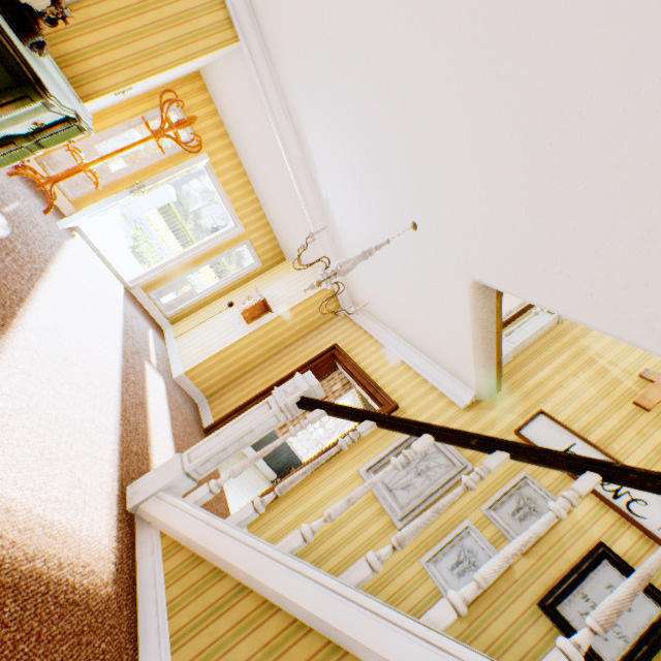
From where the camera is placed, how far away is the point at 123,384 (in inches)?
134

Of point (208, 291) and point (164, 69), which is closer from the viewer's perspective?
point (164, 69)

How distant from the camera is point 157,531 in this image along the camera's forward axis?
2.22 m

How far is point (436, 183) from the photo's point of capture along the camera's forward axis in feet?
8.57

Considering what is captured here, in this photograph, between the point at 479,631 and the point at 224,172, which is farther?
the point at 224,172

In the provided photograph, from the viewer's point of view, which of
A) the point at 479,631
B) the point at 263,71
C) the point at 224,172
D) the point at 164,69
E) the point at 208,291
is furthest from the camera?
the point at 208,291

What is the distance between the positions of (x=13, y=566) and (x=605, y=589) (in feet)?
12.3

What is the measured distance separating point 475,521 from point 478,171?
3.02 metres

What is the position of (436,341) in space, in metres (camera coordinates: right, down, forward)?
(1.31, 0.13, 4.09)

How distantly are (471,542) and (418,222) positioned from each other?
9.72ft

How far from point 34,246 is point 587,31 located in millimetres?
4608

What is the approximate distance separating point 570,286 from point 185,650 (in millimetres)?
2997

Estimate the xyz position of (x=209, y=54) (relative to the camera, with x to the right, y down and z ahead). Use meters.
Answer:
(-1.33, -3.03, 3.63)

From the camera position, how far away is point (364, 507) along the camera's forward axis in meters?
3.51

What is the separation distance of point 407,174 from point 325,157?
4.86ft

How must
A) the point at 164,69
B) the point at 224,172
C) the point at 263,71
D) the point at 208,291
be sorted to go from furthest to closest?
the point at 208,291 → the point at 224,172 → the point at 263,71 → the point at 164,69

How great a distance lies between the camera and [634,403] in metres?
3.40

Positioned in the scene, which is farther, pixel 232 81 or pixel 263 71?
pixel 232 81

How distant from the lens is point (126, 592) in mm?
1892

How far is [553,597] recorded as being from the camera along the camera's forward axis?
100 inches

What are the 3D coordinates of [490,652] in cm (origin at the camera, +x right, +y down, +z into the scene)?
(120, 241, 248)

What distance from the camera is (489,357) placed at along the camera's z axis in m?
3.54

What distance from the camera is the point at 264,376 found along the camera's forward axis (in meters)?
5.54
